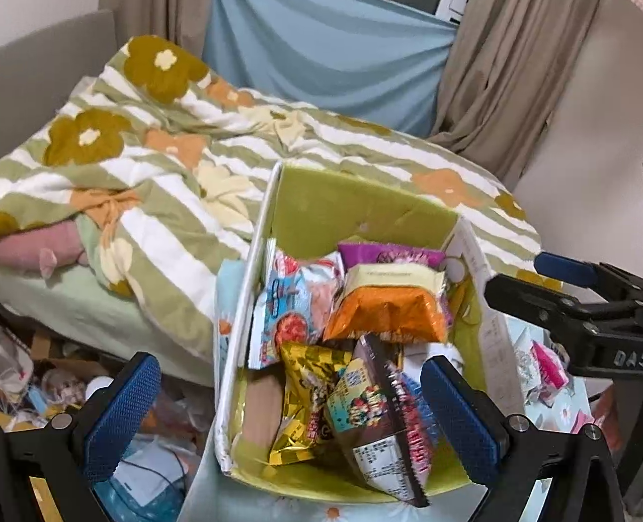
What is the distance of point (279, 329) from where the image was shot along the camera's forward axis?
26.6 cm

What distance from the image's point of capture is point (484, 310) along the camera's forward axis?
0.308m

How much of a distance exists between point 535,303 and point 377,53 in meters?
1.502

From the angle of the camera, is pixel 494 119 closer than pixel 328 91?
Yes

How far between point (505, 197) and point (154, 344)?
1.388 meters

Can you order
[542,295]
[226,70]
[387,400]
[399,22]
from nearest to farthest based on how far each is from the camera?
[542,295] < [387,400] < [399,22] < [226,70]

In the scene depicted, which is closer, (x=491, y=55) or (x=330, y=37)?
(x=491, y=55)

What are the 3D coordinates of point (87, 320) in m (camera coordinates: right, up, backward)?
(-0.508, -0.129, -0.530)

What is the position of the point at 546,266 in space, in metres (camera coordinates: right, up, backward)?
(0.181, -0.003, -0.201)

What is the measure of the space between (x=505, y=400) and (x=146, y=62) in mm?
1185

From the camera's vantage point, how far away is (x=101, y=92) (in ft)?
2.409

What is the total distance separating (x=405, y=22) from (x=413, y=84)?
1.103ft

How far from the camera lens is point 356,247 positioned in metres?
0.374

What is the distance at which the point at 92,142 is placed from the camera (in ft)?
2.073

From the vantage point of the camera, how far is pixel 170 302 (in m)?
0.493

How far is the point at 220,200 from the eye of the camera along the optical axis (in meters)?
0.704

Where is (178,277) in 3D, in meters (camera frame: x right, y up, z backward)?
(-0.253, -0.028, -0.513)

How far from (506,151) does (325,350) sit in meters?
1.600

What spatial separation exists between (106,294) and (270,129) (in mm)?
703

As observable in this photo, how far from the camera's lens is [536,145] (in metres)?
1.249

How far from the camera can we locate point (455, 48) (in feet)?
3.530

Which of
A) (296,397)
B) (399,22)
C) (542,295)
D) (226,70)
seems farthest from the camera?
(226,70)

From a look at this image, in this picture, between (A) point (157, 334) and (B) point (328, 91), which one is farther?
(B) point (328, 91)
